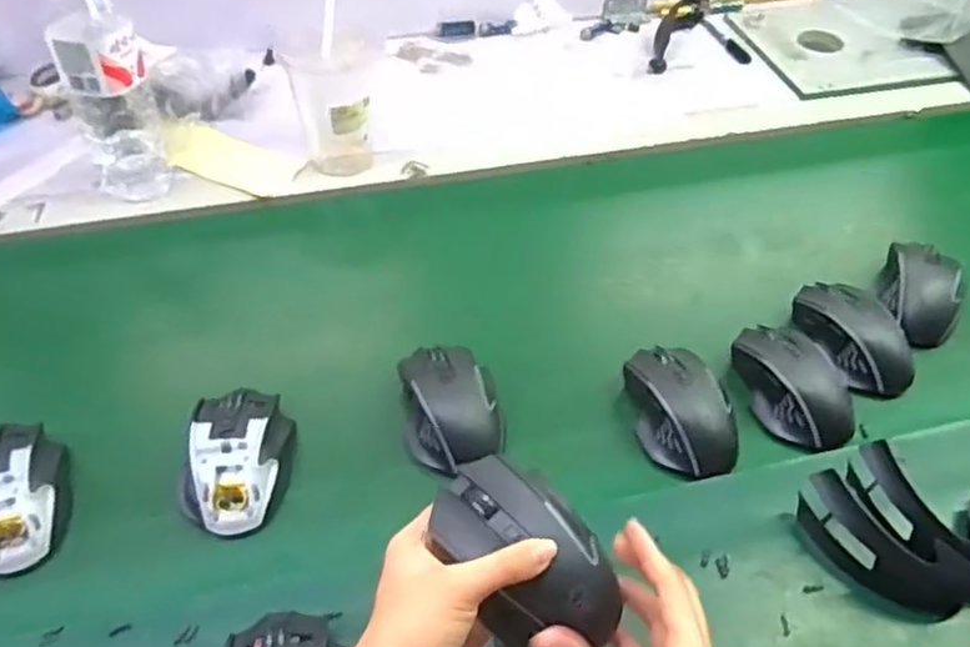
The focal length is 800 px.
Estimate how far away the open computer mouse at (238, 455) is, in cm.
57.9
